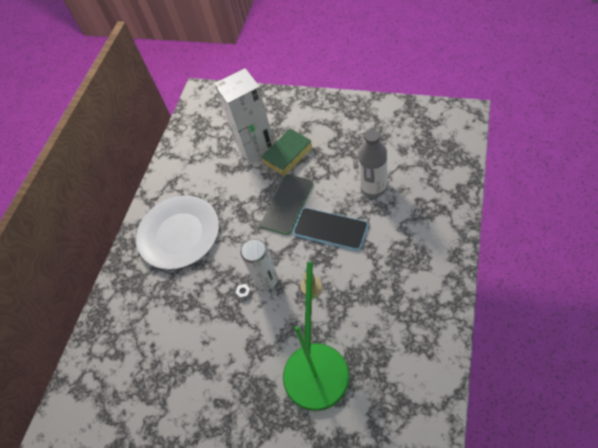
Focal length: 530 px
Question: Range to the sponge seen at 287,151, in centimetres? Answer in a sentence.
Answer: The sponge seen at 287,151 lies at roughly 127.2 cm from the camera.

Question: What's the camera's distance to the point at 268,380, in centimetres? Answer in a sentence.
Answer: Along the camera's viewing axis, the point at 268,380 is 102.3 cm out.

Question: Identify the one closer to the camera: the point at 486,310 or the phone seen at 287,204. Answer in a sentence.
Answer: Looking at the point at 486,310 and the phone seen at 287,204, what sits nearer the lens is the phone seen at 287,204.

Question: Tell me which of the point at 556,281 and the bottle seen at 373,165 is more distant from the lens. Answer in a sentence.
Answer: Of the point at 556,281 and the bottle seen at 373,165, the one sitting further away is the point at 556,281.

